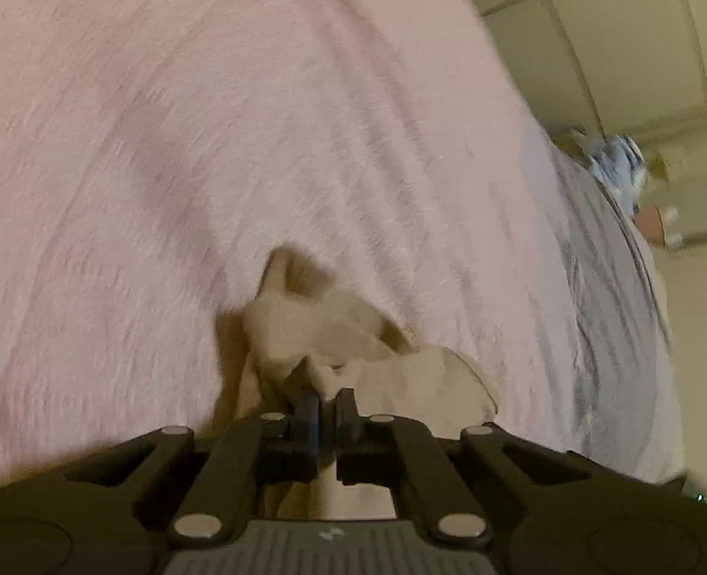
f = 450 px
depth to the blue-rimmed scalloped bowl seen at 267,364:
Not in frame
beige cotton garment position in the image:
339,349
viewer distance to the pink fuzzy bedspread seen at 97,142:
5 in
